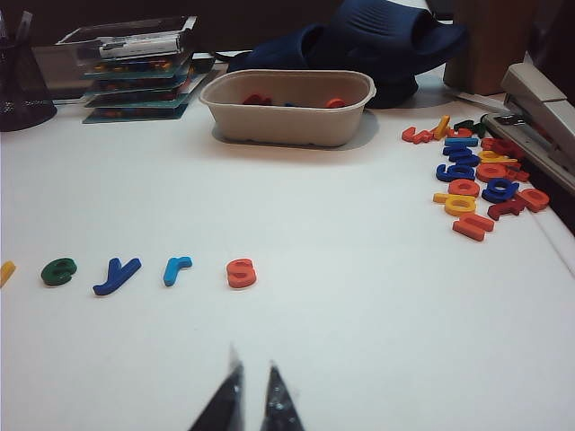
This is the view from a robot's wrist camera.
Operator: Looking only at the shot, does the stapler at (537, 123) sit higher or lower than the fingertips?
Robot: higher
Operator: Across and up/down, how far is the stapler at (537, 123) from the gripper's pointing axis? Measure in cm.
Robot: right: 22.9, down: 4.5
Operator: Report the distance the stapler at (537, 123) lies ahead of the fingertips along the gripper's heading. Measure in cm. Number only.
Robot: 31.1
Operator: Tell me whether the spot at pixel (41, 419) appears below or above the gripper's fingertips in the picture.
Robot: below
